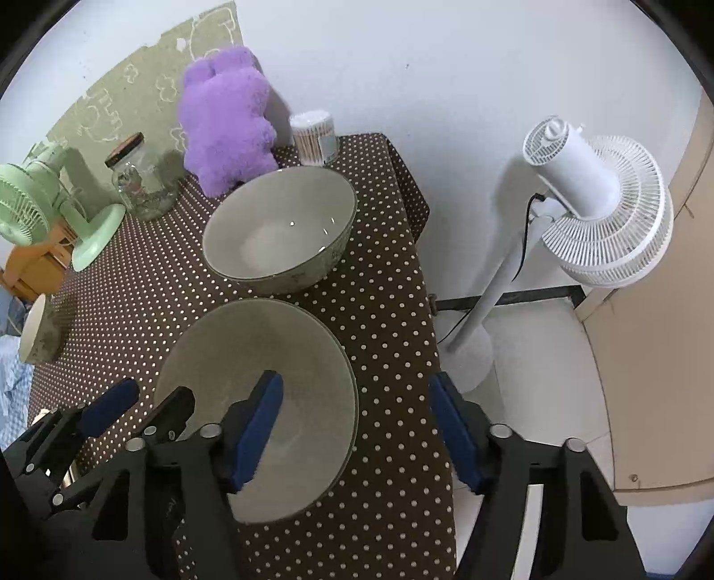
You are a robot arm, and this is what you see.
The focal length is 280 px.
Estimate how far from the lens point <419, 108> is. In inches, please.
Roughly 13.8 in
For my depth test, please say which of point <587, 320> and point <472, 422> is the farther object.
Point <587, 320>
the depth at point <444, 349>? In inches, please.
Roughly 35.0 in
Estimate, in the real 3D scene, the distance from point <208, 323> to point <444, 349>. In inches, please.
Roughly 33.3 in
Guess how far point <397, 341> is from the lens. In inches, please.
Roughly 8.2 in
